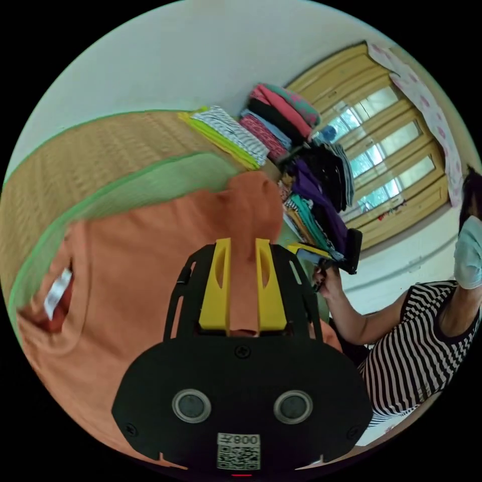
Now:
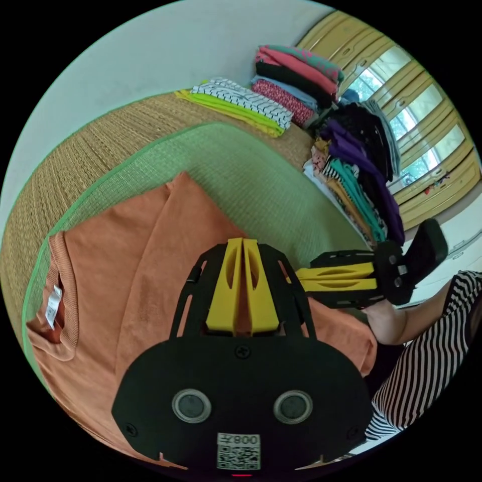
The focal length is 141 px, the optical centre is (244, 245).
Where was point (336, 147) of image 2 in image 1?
[297, 185]
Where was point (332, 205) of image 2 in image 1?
[290, 229]
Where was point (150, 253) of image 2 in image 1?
[163, 251]
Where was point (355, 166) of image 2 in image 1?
[310, 201]
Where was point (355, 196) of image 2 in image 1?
[308, 223]
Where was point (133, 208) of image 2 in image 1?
[150, 214]
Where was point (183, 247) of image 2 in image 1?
[187, 249]
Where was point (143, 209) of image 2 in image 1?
[158, 217]
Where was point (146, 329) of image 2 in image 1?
[156, 309]
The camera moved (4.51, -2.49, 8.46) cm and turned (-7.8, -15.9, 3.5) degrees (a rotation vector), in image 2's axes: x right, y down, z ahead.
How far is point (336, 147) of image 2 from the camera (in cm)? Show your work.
Same point in image 1: (297, 185)
Lens distortion: too large to triangulate
Estimated depth ≈ 27.2 cm
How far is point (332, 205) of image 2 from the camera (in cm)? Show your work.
Same point in image 1: (290, 229)
Lens distortion: too large to triangulate
Estimated depth ≈ 35.6 cm
